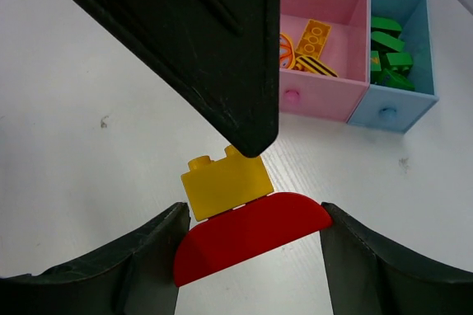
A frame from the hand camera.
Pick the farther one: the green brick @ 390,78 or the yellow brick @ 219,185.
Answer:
It's the green brick.
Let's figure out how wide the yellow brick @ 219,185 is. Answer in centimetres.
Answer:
About 1.9 centimetres, judging by the image.
